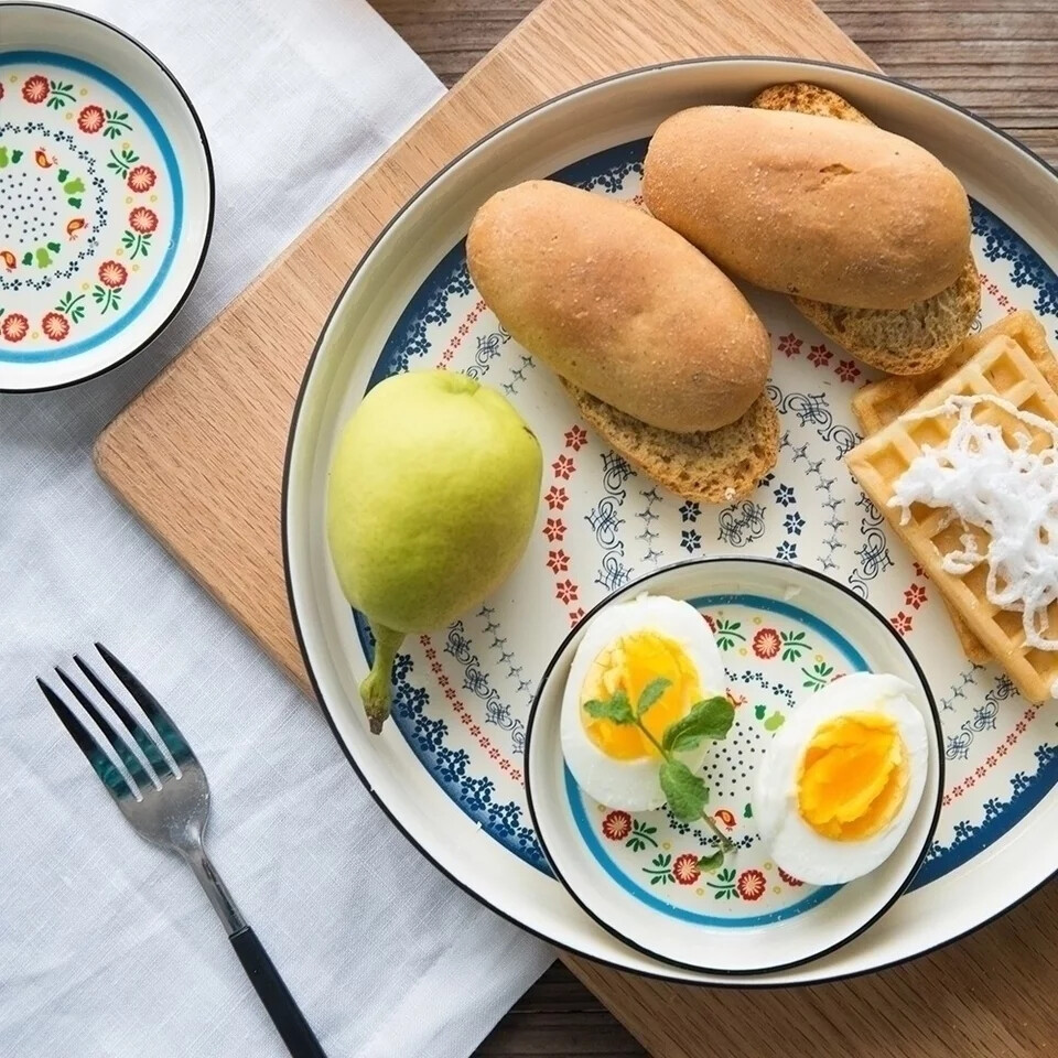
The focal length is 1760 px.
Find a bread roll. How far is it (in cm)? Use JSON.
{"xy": [810, 204], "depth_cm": 45.4}
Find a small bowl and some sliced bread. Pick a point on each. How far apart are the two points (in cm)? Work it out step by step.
Small bowl: at (665, 852), depth ≈ 47.9 cm
Sliced bread: at (882, 326), depth ≈ 47.1 cm
Offset in the image plane ≈ 15.4 cm
Depth offset = 47.9 - 47.1 = 0.8 cm
Distance = sqrt(offset in the image plane^2 + depth offset^2) = sqrt(15.4^2 + 0.8^2) = 15.4 cm
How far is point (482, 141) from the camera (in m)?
0.47
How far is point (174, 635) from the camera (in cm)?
50.4
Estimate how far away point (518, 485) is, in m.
0.45
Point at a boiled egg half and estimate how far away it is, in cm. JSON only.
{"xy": [629, 670], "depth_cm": 45.1}
